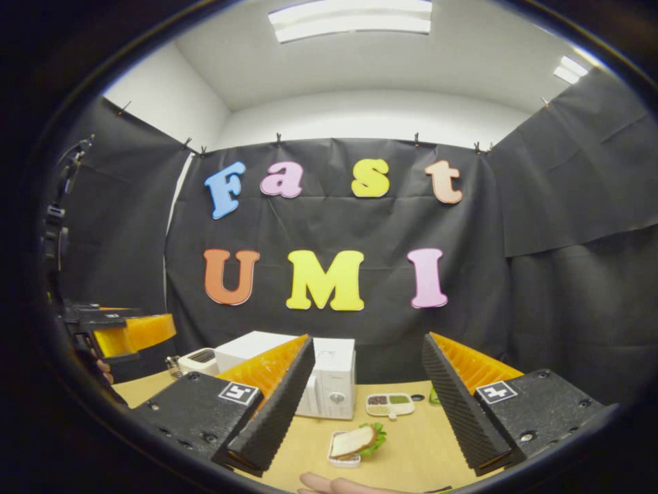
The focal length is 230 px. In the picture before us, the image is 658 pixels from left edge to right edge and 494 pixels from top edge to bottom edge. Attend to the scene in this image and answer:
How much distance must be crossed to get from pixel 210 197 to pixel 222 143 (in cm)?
128.9

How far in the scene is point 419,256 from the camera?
0.932 m

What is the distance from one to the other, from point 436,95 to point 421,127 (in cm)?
75.3

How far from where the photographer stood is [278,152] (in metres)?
1.154

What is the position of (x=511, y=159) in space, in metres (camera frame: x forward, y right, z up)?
(0.739, 0.896, 0.523)

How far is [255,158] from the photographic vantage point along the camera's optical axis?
3.702 feet

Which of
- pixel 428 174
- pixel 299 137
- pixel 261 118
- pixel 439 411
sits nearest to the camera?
pixel 439 411

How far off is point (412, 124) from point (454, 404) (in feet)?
6.492

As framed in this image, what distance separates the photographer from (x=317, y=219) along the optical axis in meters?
1.070

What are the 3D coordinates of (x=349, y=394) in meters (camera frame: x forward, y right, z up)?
(0.463, 0.038, -0.444)

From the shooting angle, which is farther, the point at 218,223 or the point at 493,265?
the point at 218,223

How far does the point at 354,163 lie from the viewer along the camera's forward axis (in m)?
1.091

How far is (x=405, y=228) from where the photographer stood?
0.977 m

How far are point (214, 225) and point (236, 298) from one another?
427 millimetres

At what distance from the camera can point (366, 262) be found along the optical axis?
3.242 feet

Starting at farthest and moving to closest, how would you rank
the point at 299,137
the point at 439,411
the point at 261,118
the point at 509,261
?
the point at 261,118, the point at 299,137, the point at 509,261, the point at 439,411

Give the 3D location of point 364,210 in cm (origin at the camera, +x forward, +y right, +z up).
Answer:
(103.5, 17.0, 20.1)

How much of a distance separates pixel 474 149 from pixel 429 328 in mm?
1205

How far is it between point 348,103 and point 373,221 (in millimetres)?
1565

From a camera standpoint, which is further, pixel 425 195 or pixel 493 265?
pixel 425 195

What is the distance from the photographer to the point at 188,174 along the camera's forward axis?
100.3 cm

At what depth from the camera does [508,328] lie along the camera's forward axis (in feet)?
2.293

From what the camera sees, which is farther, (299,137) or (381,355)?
(299,137)
